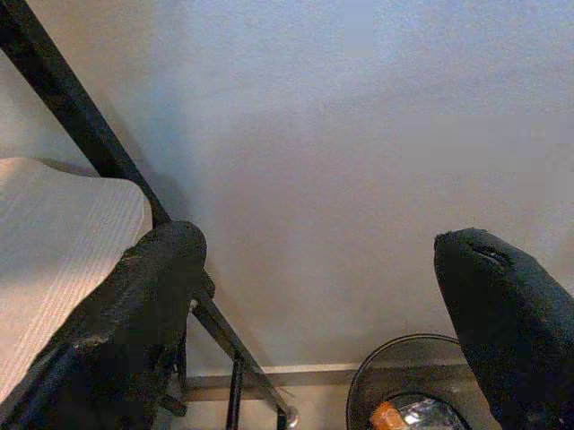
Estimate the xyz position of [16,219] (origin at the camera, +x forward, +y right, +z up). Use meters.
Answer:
(0.261, -0.197, -0.003)

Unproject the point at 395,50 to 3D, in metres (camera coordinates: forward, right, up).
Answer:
(0.260, 0.075, 0.117)

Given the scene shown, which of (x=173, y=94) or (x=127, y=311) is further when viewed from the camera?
(x=173, y=94)

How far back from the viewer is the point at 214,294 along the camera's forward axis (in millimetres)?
552

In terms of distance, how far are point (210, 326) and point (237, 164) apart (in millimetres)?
251

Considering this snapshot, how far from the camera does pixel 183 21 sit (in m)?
0.247

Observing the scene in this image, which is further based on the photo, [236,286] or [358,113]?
[236,286]

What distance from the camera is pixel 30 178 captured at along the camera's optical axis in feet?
0.940

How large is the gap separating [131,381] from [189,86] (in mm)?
259

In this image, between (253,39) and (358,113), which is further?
(358,113)

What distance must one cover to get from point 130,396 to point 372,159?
1.003 ft

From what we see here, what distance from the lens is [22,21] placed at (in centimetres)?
20.9

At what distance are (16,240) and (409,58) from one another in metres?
0.303

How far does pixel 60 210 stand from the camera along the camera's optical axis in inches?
10.19

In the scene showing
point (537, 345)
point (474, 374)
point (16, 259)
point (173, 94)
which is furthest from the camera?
point (173, 94)

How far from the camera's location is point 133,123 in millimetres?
308

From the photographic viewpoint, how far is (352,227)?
16.36 inches

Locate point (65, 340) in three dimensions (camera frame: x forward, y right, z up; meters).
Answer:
(0.058, -0.036, -0.020)

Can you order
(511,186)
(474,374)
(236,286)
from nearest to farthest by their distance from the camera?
1. (474,374)
2. (511,186)
3. (236,286)

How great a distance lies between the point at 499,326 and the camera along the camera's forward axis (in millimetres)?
72

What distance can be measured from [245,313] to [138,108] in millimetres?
400

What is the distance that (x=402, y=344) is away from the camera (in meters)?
0.623

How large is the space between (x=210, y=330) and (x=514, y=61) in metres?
0.449
